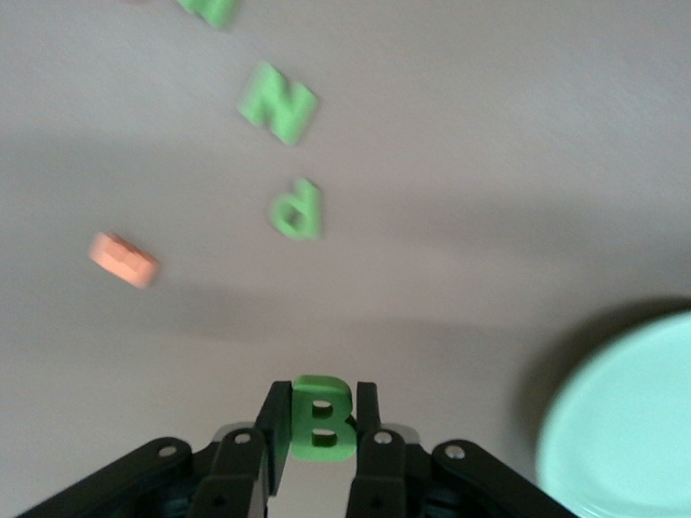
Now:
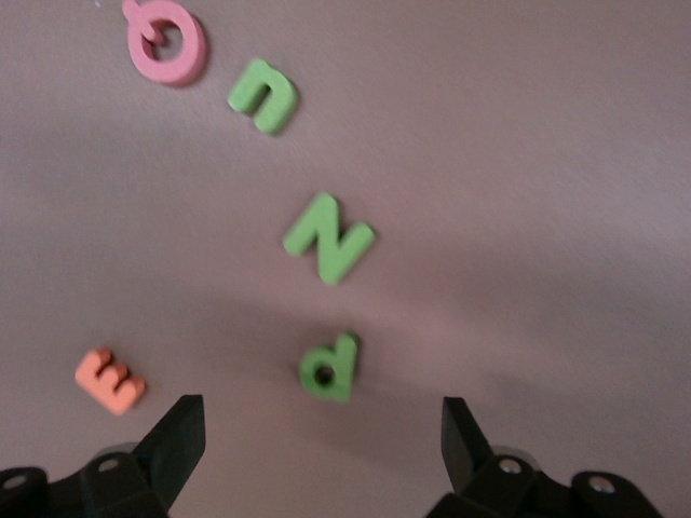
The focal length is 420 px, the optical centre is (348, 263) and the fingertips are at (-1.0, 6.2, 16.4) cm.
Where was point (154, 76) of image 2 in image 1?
out of view
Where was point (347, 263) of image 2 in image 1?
[297, 122]
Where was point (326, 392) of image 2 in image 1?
[297, 232]
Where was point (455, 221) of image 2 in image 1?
[376, 78]
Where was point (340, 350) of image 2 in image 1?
[304, 195]
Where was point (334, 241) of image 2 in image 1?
[285, 107]
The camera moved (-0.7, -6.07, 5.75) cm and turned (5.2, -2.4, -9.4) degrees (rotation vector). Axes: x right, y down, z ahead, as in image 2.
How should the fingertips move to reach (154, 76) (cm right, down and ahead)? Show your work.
In image 1: out of view, so can't triangulate
Depth: about 18.0 cm
Right of the camera = (x - centre x) * depth / focal length = (154 - 348) * 18.0 / 420 = -8.3 cm
Down from the camera = (y - centre y) * depth / focal length = (76 - 263) * 18.0 / 420 = -8.0 cm
From the fingertips = (right, down, depth) - fingertips = (-8.3, -8.0, 18.0) - (-1.0, 6.2, 16.4) = (-7.3, -14.2, 1.6) cm
Between the fingers? no
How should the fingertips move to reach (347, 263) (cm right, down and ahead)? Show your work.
In image 1: (297, 122)
Lens distortion: small
With the camera's turn undone = (297, 122) rotated by (-5.2, 2.4, 9.4) degrees = (336, 159)
Shift in y = 159 - 263 = -104 px
Pixels from centre = 159 - 263 = -104 px
Depth = (focal length * move down - pixels from centre * move ahead) / shift = (420 * (-6.07) - (-104) * 5.75) / (-104) = (-2549.4 - (-598)) / (-104) = -1951.4 / (-104) = 18.8 cm
Right of the camera = (x - centre x) * depth / focal length = (347 - 348) * 18.8 / 420 = 0.0 cm
Down from the camera = (y - centre y) * depth / focal length = (263 - 263) * 18.8 / 420 = 0.0 cm
From the fingertips = (right, down, depth) - fingertips = (0.0, 0.0, 18.8) - (-1.0, 6.2, 16.4) = (1.0, -6.2, 2.4) cm
Between the fingers? no
